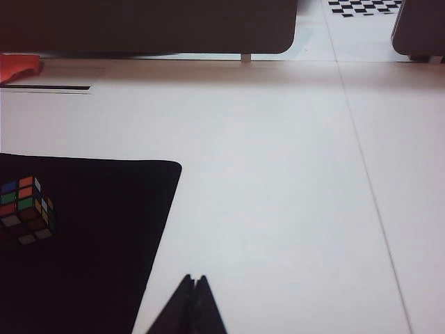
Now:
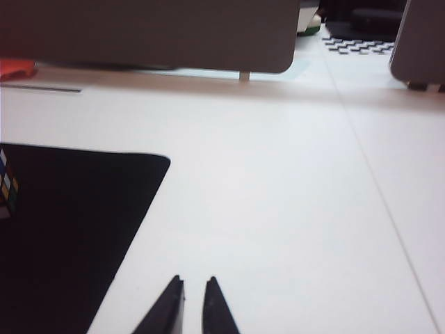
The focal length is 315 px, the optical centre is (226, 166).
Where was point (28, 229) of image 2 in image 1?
[69, 245]
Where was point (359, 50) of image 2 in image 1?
[364, 9]
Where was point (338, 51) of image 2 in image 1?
[343, 12]
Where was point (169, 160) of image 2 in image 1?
[180, 165]
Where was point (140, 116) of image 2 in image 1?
[148, 115]
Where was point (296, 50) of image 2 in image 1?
[299, 17]
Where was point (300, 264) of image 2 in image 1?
[298, 265]
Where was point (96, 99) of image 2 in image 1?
[105, 96]
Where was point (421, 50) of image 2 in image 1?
[423, 23]
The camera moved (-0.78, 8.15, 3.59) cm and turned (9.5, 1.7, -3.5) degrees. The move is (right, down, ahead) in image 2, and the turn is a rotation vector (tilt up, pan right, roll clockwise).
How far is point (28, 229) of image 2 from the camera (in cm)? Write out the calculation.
Match in image 1: (69, 245)
Lens distortion: small
Corrected for the turn = (69, 245) rotated by (-9.5, -1.7, 3.5) degrees = (41, 294)
Shift in y = 294 - 229 = 65 px
Pixels from centre = 294 - 166 = 128 px
Depth = (focal length · move down - pixels from centre · move ahead) / shift = (315 · 8.15 - 128 · 3.59) / 65 = (2567.25 - 459.52) / 65 = 2107.73 / 65 = 32.4 cm
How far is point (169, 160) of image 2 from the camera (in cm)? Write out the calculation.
Match in image 1: (180, 165)
Lens distortion: small
Corrected for the turn = (180, 165) rotated by (-9.5, -1.7, 3.5) degrees = (168, 215)
Shift in y = 215 - 160 = 55 px
Pixels from centre = 215 - 166 = 49 px
Depth = (focal length · move down - pixels from centre · move ahead) / shift = (315 · 8.15 - 49 · 3.59) / 55 = (2567.25 - 175.91) / 55 = 2391.34 / 55 = 43.5 cm
